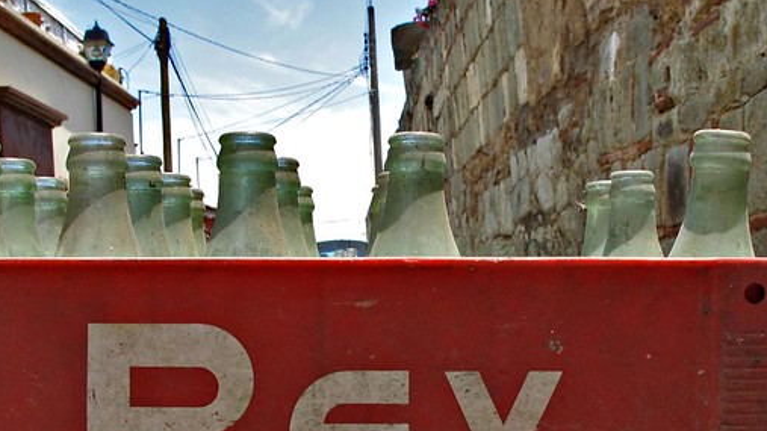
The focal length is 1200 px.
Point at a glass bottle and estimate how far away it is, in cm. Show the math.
Pixel: (717, 198)
Opposite edges: (711, 257), (725, 130)
Size in the image = sqrt((725 - 711)^2 + (257 - 130)^2) = 128 px
Physical size: about 6.3 cm
Depth = focal length * physical size / size in the image = 1200 * 6.3 / 128 = 59.1 cm
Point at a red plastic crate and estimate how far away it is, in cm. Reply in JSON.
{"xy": [326, 418], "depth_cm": 51.8}
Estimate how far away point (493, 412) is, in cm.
51.9
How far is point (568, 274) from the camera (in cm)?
51.6
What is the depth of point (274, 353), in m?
0.516
